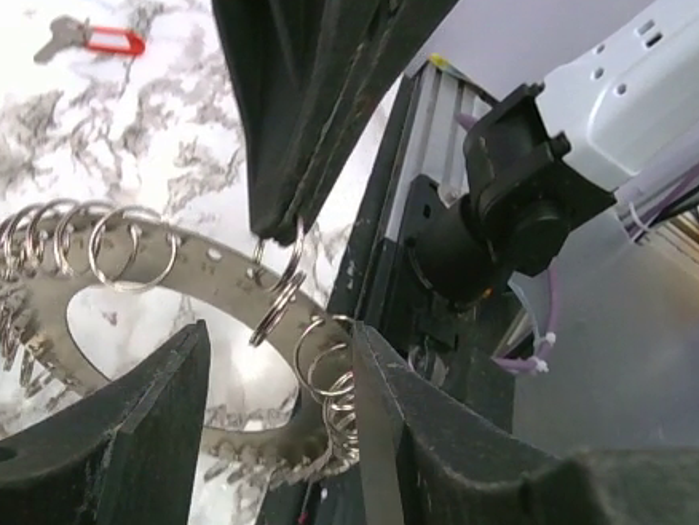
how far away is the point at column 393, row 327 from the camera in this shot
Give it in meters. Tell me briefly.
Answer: It's about 0.412 m away.
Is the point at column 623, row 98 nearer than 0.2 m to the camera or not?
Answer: no
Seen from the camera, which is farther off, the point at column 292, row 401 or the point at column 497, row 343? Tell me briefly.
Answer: The more distant is the point at column 497, row 343.
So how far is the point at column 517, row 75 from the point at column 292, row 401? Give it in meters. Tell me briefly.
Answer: About 0.481 m, straight-line.
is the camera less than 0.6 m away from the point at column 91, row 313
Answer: yes
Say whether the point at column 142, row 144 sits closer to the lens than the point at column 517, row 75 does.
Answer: yes
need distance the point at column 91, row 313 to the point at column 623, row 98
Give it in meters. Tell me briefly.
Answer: Roughly 0.288 m.
